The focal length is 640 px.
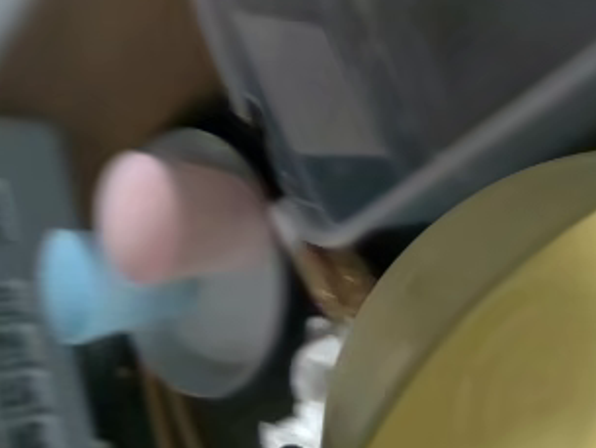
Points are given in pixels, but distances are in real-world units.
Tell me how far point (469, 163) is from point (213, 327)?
1.072 ft

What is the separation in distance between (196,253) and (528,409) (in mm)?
275

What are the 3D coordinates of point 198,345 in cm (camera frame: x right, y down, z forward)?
(-7.8, 9.5, 49.6)

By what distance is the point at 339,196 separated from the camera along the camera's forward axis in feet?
0.875

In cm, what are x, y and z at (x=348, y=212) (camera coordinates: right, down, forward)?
(2.1, -0.5, 26.4)

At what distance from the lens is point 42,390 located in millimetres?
527

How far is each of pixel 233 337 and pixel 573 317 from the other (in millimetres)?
365

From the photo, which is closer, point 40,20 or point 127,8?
point 127,8

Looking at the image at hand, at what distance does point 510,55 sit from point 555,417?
217 millimetres

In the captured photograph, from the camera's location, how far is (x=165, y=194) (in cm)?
36.6

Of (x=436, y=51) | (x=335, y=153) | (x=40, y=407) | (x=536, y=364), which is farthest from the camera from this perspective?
(x=40, y=407)

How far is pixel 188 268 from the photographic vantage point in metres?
0.385

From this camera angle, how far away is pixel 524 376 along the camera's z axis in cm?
12.5

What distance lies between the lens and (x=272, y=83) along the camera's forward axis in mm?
283

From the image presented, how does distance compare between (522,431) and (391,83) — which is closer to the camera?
(522,431)

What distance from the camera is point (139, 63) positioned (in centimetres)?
56.8

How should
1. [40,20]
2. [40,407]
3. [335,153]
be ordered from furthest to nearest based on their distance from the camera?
[40,20], [40,407], [335,153]

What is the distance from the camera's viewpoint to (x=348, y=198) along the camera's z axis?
0.269m

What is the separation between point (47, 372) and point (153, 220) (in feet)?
0.777

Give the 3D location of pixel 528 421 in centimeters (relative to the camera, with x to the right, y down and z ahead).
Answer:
(4.7, 4.0, 12.6)

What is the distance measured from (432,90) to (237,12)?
0.109 meters

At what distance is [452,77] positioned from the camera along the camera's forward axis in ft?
1.063

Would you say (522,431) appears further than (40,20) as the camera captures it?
No
